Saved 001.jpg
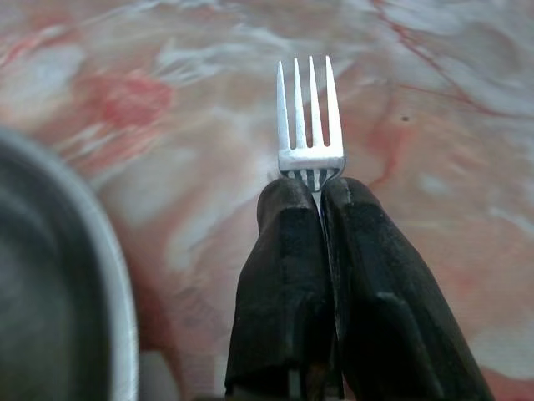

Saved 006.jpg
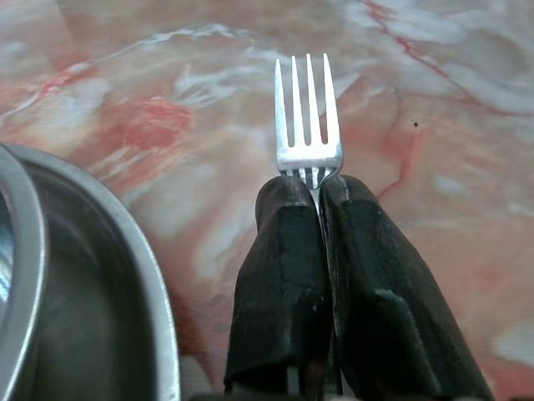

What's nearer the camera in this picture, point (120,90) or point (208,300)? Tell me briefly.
Point (208,300), by the look of it.
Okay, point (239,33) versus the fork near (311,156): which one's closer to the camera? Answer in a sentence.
The closer one is the fork near (311,156).
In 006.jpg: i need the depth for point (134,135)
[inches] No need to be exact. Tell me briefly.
7 inches, roughly.
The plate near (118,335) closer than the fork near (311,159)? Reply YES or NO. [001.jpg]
YES.
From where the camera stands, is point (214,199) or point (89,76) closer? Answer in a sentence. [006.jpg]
Point (214,199) is nearer.
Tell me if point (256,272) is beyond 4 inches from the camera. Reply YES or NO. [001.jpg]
NO.
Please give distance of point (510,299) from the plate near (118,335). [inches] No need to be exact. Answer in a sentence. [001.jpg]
I'd say 5 inches.
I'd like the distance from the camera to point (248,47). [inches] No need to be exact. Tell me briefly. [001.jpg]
Somewhere near 8 inches.
